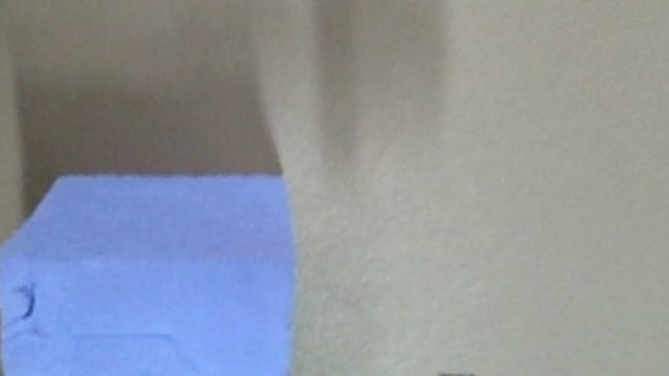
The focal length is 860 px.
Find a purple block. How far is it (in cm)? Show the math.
Location: (141, 286)
Edges: (3, 359), (289, 359)
Size in pixels = 289 - 3 = 286 px
Physical size ≈ 5.4 cm
Distance = focal length · physical size / size in pixels = 860 · 5.4 / 286 = 16.2 cm
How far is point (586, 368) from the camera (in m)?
0.231
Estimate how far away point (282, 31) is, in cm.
21.4
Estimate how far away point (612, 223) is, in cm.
22.3
